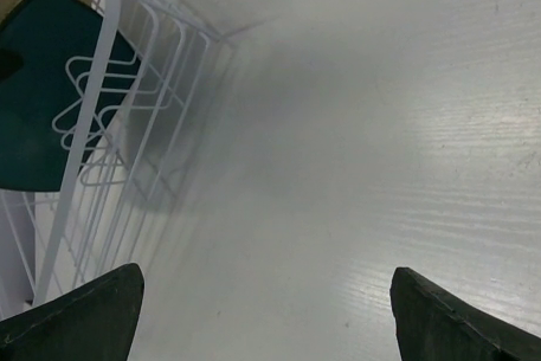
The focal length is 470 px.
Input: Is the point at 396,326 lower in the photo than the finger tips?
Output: Yes.
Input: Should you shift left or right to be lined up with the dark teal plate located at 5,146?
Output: Confirmed: left.
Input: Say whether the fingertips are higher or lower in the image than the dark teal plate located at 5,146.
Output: The fingertips are lower in the image.
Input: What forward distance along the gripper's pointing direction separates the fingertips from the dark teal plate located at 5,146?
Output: 228 millimetres.
